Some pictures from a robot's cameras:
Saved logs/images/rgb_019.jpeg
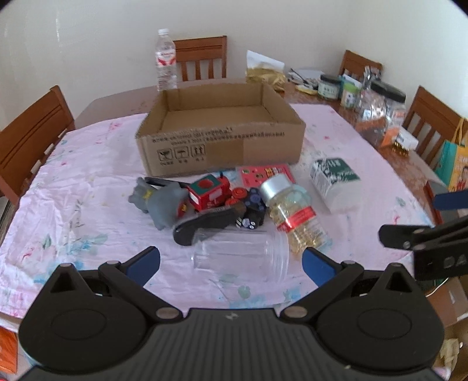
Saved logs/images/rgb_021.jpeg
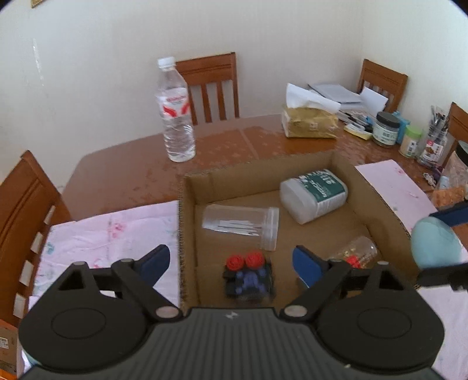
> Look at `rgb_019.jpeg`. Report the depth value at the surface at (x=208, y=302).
197mm
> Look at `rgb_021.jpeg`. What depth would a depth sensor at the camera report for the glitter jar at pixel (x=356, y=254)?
196mm
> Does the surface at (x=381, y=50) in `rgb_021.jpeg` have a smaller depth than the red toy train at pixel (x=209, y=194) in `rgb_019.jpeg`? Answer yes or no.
No
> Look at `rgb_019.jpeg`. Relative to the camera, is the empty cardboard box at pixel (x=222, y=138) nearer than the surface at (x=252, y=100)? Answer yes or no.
Yes
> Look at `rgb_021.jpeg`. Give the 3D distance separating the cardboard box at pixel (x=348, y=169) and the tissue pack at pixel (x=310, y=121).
215mm
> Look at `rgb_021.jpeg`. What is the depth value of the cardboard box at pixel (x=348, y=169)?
296mm
